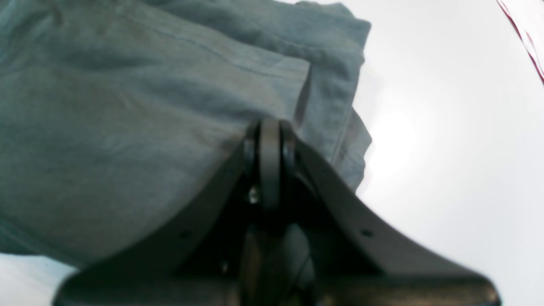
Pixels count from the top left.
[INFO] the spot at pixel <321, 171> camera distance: 7.9 cm
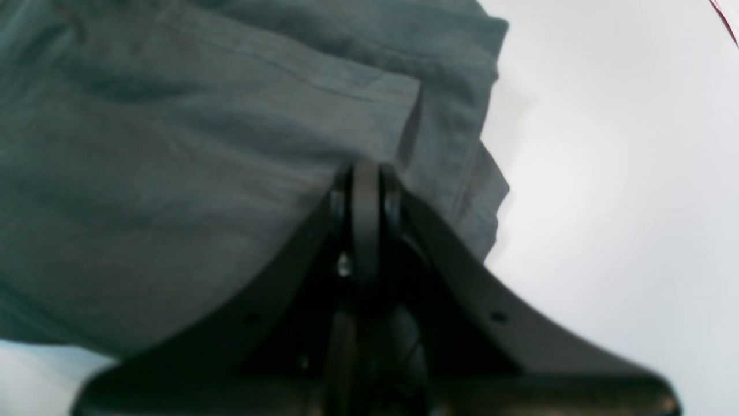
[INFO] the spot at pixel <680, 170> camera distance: 13.3 cm
